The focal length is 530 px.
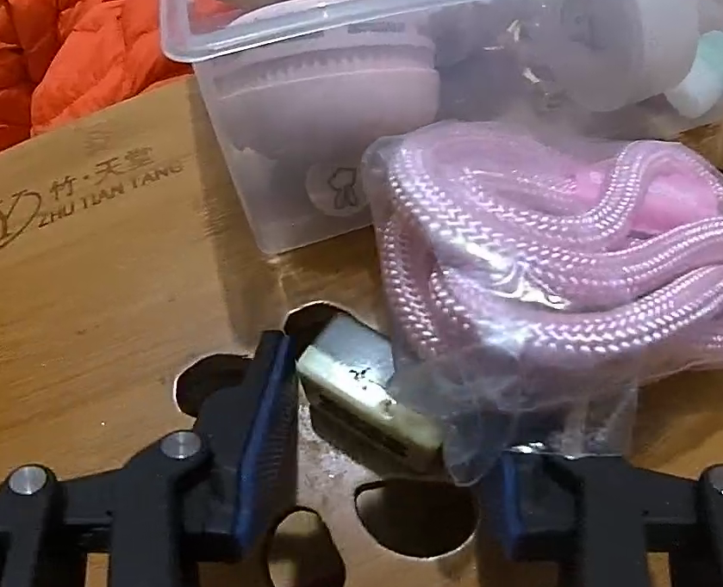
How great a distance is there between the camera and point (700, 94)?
153mm

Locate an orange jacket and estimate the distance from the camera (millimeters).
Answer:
(78, 43), 260 millimeters

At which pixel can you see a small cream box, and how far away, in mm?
(367,400), 104 mm

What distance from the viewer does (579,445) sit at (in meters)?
0.090

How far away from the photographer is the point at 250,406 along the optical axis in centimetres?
9.5

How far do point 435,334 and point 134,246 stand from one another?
0.341ft

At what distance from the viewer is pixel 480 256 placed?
0.090 meters

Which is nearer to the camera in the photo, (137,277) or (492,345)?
(492,345)

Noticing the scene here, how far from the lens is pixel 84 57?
24.5 cm

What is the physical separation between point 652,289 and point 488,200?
0.039m

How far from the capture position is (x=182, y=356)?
0.442 ft

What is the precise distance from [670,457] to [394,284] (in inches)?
3.39

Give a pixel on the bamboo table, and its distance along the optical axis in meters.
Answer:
(78,258), 0.151 meters

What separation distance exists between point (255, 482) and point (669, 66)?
0.160m

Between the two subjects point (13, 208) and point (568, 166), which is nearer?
point (568, 166)

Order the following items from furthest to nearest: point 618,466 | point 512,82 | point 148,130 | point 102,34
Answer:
point 102,34 > point 148,130 > point 512,82 > point 618,466

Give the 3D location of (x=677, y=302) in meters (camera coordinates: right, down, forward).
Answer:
(0.063, 0.004, 0.093)

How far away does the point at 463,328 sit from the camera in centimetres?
9.0

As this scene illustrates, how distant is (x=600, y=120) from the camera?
14.8 cm

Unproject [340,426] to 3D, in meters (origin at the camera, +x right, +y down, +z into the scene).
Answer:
(-0.005, 0.032, 0.125)
